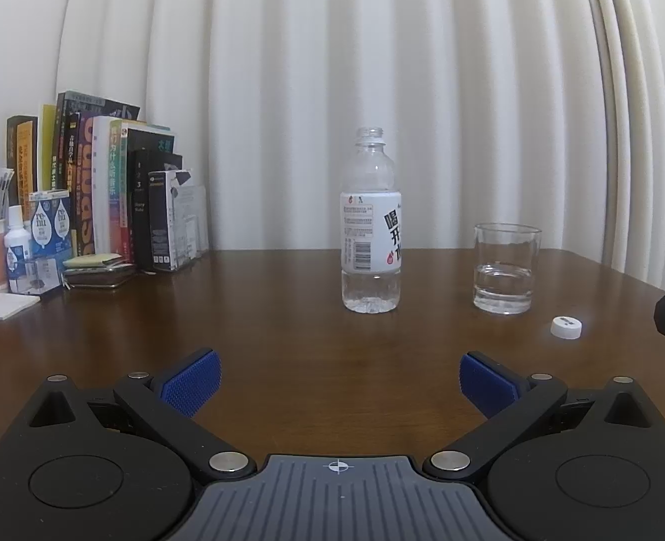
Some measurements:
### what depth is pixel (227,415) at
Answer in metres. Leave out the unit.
0.213

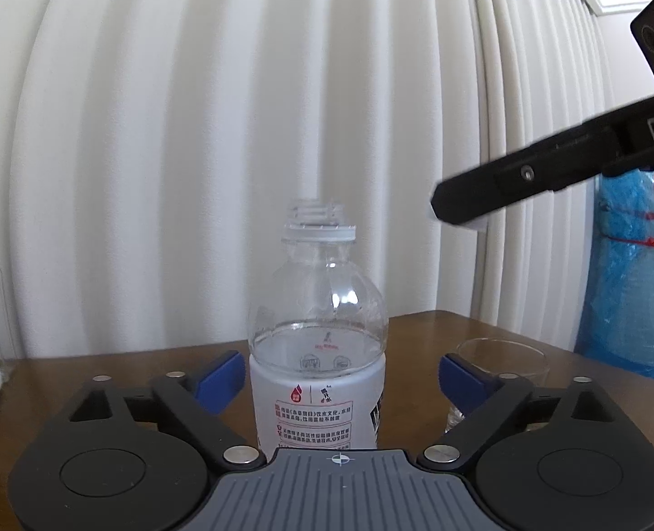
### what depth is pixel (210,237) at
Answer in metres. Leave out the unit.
0.461

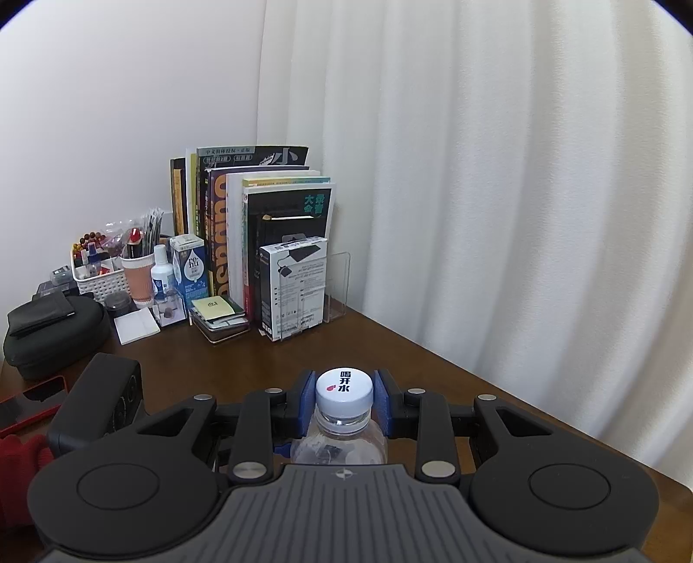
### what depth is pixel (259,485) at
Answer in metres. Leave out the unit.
0.054

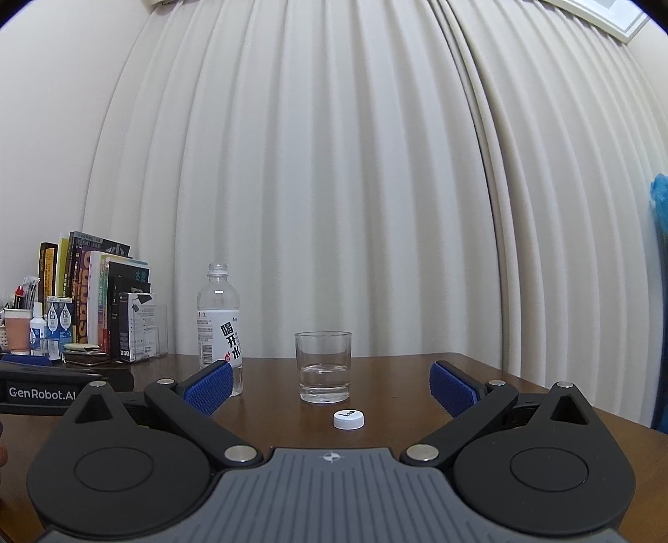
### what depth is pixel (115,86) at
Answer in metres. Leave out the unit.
0.864

